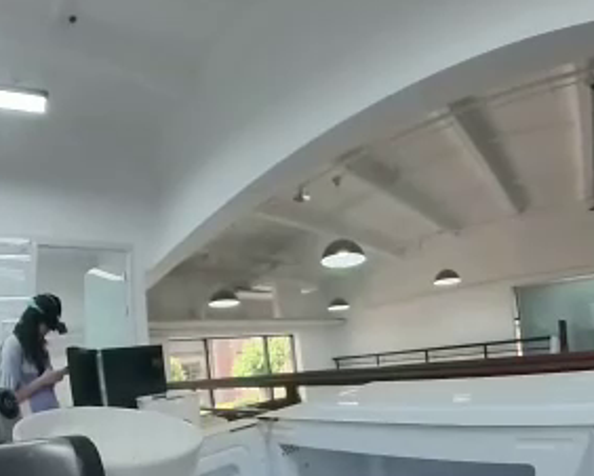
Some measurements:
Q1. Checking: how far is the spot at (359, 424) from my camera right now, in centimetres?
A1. 24.9 centimetres

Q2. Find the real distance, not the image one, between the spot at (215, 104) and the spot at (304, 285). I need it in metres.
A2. 3.880 metres

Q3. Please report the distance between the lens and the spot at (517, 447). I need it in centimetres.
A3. 15.0 centimetres

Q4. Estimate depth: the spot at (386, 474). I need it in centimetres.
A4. 43.4 centimetres

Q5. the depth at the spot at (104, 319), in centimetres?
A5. 307.0 centimetres

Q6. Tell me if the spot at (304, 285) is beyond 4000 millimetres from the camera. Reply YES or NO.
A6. YES

